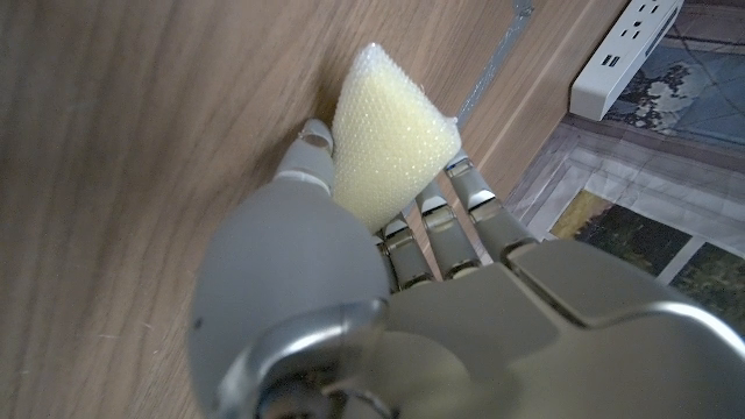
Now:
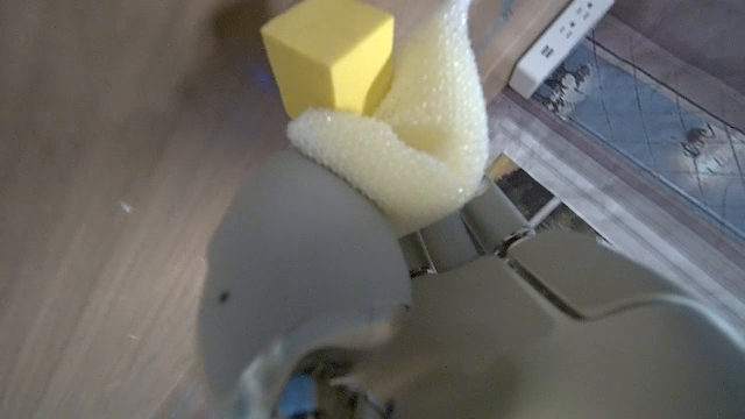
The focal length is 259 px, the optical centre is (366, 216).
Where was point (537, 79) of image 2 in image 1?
[605, 96]
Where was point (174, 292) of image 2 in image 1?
[103, 369]
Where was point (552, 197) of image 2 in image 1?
[688, 238]
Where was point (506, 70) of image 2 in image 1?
[559, 95]
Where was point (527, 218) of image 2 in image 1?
[650, 271]
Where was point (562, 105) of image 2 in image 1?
[659, 117]
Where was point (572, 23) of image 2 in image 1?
[636, 23]
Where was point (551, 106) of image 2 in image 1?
[640, 122]
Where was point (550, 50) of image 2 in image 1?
[613, 59]
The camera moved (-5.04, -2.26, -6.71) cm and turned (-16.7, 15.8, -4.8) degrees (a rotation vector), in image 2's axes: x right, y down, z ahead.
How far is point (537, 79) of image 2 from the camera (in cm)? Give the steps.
Same point in image 1: (605, 96)
Lens distortion: small, but non-square pixels can throw off triangulation
Depth ~ 43.6 cm
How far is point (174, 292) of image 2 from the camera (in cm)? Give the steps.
Same point in image 1: (103, 369)
Lens distortion: small, but non-square pixels can throw off triangulation
Depth ~ 17.7 cm
